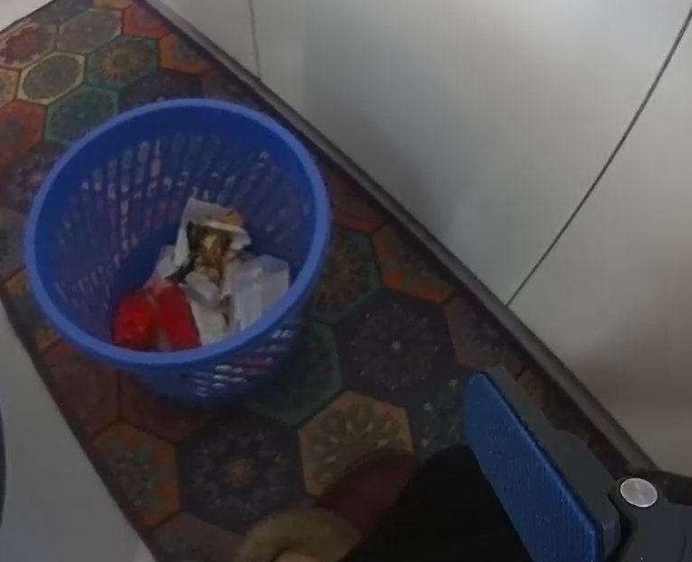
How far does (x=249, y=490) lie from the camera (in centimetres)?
56.1

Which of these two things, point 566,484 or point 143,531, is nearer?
point 566,484

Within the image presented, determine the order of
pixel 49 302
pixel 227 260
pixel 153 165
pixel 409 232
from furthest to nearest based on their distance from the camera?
pixel 409 232
pixel 227 260
pixel 153 165
pixel 49 302

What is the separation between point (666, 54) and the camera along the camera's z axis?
0.266 metres

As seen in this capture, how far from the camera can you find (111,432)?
57.6 centimetres

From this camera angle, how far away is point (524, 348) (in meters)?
0.638

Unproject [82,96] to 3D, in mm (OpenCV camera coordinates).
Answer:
(-412, -290, 786)

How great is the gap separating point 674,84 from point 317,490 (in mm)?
489

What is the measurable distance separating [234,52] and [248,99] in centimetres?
11.6

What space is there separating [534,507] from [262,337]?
0.316 meters

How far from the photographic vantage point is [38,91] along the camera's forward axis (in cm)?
78.8

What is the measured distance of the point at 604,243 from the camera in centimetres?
40.2

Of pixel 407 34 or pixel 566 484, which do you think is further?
pixel 407 34

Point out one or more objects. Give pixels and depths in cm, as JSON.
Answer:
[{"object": "blue perforated wastebasket", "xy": [182, 247], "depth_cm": 59.8}]

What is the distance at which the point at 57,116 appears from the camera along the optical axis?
0.765 m

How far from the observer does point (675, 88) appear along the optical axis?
0.902 ft

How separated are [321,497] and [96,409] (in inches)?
10.61

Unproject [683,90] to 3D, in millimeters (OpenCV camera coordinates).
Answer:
(202, -99, 271)
